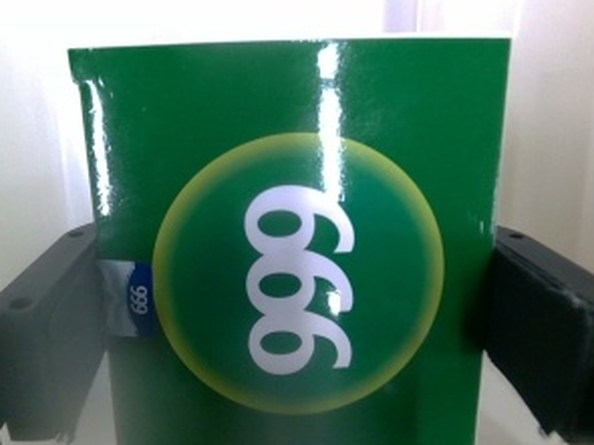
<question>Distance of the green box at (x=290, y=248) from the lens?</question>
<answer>About 8 centimetres.</answer>
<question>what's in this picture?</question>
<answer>A glossy green box with three large digits inside a yellow-edged circle sits between two dark gripper fingers, against a pale background.</answer>
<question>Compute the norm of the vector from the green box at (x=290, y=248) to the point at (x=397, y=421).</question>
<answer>About 4 centimetres.</answer>
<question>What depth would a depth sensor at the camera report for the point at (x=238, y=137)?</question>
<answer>About 7 centimetres.</answer>
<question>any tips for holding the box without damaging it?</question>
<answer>Grip it lightly by opposite sides so the jaws don't crush it.</answer>
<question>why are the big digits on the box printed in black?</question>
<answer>They're white, not black.</answer>
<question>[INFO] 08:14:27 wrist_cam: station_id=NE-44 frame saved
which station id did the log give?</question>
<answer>The station id in the log is NE-44.</answer>
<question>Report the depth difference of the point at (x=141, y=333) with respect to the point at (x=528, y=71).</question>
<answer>About -13 centimetres.</answer>
